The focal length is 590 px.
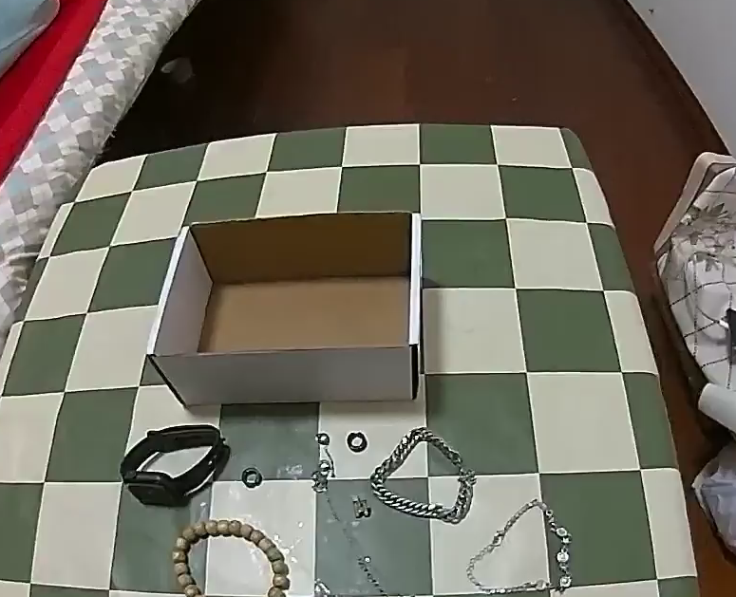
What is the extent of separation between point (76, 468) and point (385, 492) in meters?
0.246

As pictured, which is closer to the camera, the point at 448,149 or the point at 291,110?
the point at 448,149

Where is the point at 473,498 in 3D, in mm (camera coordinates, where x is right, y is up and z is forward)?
(69, -132, 368)

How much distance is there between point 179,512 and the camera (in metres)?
0.379

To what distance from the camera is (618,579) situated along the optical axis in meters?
0.323

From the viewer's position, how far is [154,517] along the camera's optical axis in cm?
37.8

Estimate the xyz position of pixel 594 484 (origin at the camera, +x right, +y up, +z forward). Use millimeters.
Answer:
(156, -124, 366)

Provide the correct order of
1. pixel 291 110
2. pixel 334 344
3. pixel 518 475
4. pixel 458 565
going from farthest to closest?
pixel 291 110
pixel 334 344
pixel 518 475
pixel 458 565

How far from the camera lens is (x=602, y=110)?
4.609ft

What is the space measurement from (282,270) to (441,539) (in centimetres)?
25.1

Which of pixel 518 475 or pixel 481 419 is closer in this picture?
pixel 518 475

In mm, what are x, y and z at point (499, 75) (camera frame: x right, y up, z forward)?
(328, 627, 1503)

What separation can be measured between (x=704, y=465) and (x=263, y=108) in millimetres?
1291

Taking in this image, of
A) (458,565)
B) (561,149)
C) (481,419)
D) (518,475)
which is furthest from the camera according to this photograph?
(561,149)

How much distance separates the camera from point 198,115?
1.478 meters

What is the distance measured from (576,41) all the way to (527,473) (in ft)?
5.497

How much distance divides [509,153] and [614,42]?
1430 millimetres

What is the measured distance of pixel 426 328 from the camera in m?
0.454

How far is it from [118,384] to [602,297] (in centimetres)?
40.6

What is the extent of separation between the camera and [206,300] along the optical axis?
0.481 meters

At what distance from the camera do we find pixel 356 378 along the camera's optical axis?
393 millimetres

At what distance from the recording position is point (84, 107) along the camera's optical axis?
743 mm
